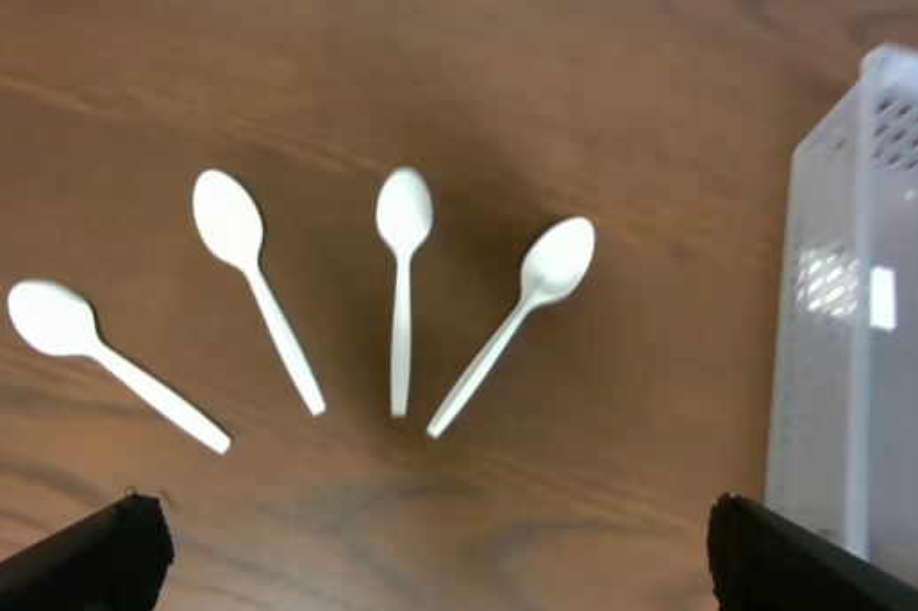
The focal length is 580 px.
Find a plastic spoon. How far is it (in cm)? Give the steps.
Location: (225, 213)
Opposite edges: (204, 172), (323, 410)
Apparent size = √((323 − 204)² + (410 − 172)²) = 266 px
Real size ≈ 17.2 cm
Distance from the camera = focal length × real size / apparent size = 580 × 17.2 / 266 = 37.5 cm
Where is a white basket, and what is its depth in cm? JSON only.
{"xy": [884, 386], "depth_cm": 37.4}
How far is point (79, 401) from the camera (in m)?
0.336
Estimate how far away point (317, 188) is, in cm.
39.0
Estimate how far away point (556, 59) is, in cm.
43.9
